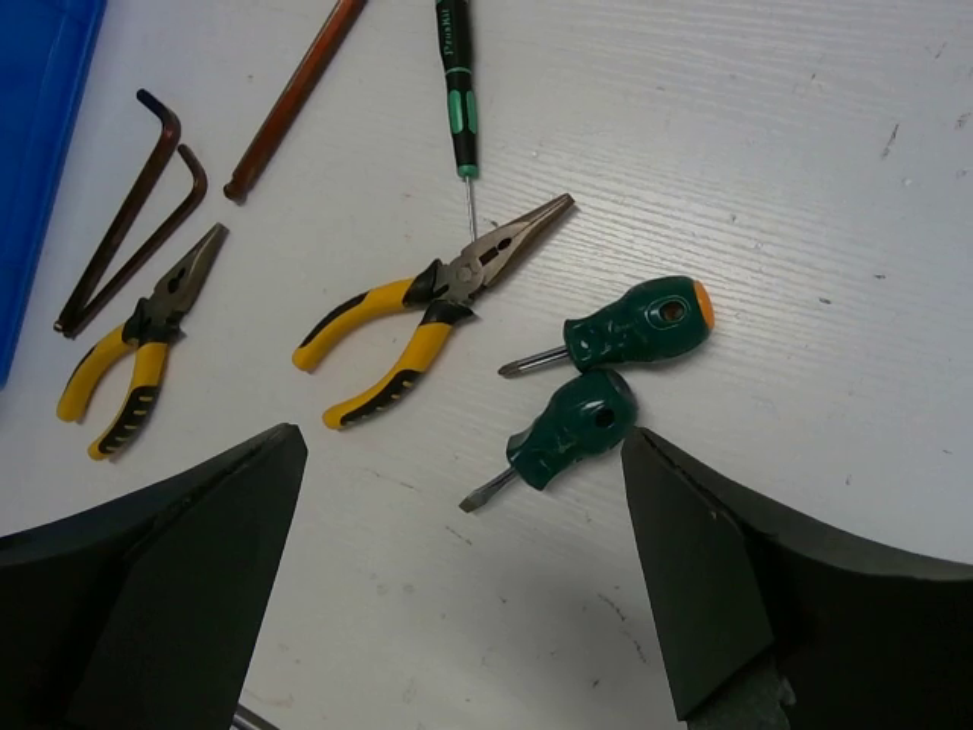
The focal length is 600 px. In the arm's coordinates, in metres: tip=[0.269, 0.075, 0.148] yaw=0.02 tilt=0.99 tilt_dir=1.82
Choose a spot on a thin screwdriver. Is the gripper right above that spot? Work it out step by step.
Thin screwdriver: at (464, 110)
Spot straight below the gripper: (553, 428)
Offset right in the image ~ -0.048 m
Offset up in the image ~ 0.153 m
Image right, in the arm's axes = (cos(yaw), sin(yaw)) = (cos(0.02), sin(0.02)) = (1.000, 0.020)
Image up, in the arm's axes = (-sin(yaw), cos(yaw)) = (-0.020, 1.000)
Move = offset right * image right + offset up * image up = -0.048 * (1.000, 0.020) + 0.153 * (-0.020, 1.000) = (-0.051, 0.152) m
Target = tip + move = (0.269, 0.075) + (-0.051, 0.152) = (0.218, 0.227) m
Length of the move = sqrt((-0.051)**2 + 0.152**2) = 0.160 m
Lined up (within 0.02 m)? 0.160 >= 0.02, so no
